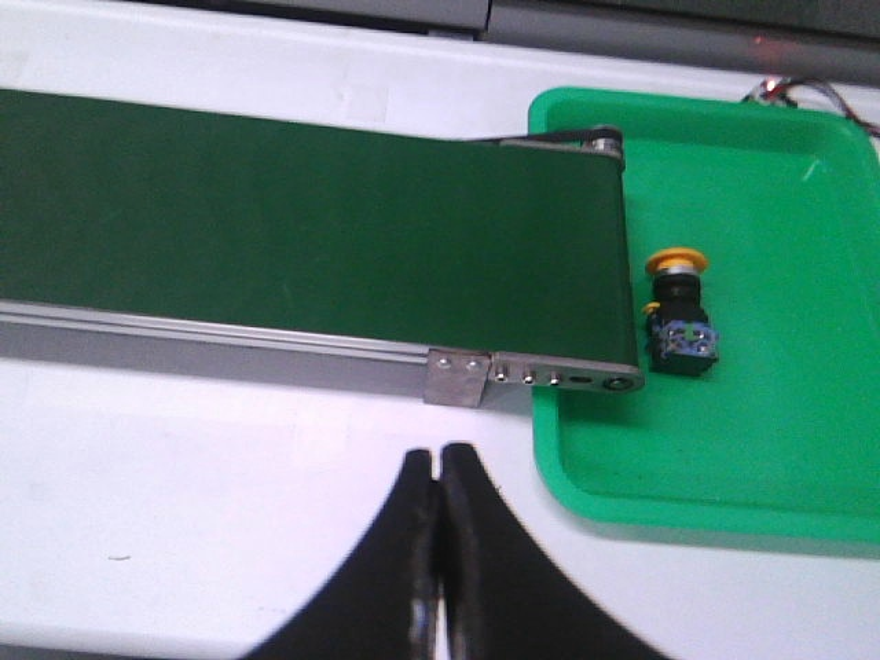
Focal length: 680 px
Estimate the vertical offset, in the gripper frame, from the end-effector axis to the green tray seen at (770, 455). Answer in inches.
down by 5.8in
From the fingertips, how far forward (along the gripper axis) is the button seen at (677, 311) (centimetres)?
28.9cm
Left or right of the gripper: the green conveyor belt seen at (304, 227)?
left
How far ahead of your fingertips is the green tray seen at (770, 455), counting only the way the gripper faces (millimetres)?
249mm
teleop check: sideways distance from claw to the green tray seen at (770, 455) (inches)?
right by 7.5in
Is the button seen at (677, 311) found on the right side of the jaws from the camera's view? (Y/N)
Y
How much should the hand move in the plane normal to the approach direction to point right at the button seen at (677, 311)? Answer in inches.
right by 5.6in; down by 2.8in
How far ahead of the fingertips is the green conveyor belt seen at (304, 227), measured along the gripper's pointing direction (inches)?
10.7in
